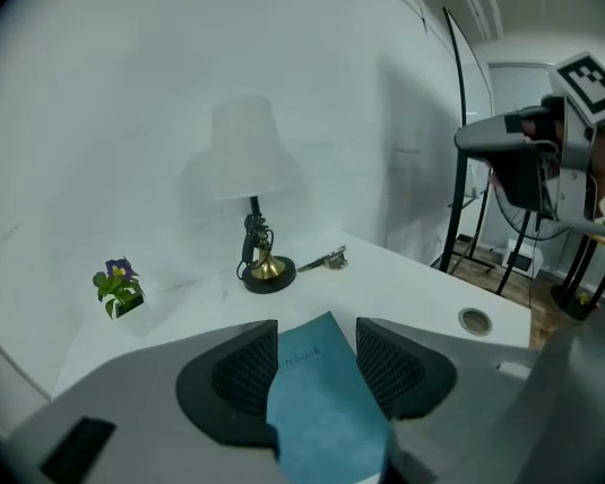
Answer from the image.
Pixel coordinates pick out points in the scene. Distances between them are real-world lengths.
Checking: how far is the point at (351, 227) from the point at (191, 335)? 0.603 m
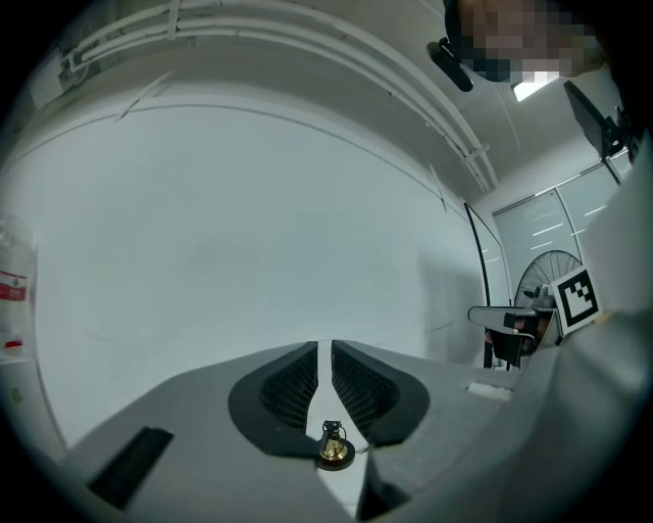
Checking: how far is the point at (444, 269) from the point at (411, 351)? 0.639 m
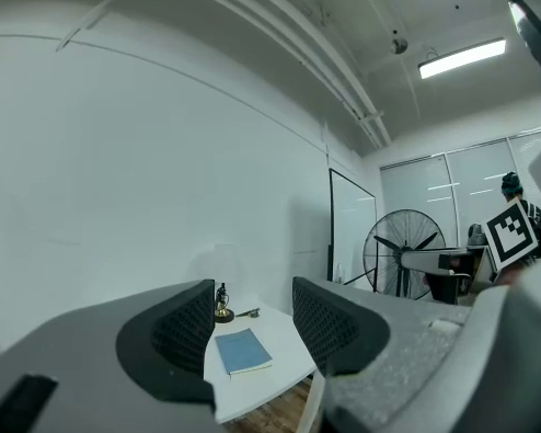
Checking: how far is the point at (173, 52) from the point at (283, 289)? 1.940 m
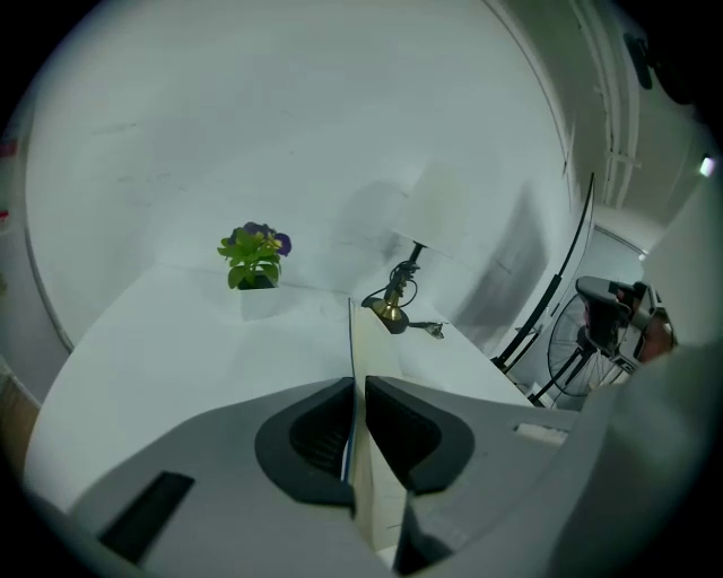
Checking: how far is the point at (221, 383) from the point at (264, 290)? 0.147 m
